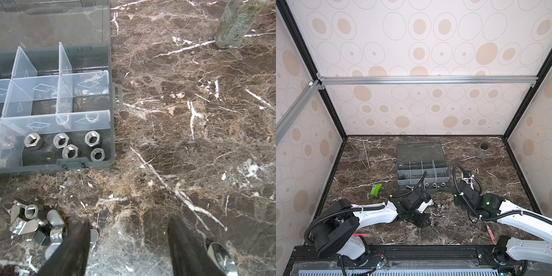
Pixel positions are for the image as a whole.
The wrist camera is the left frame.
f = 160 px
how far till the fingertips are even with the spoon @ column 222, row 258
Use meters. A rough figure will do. 0.04 meters
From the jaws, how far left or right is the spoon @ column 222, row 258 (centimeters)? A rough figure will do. Right 11 centimeters
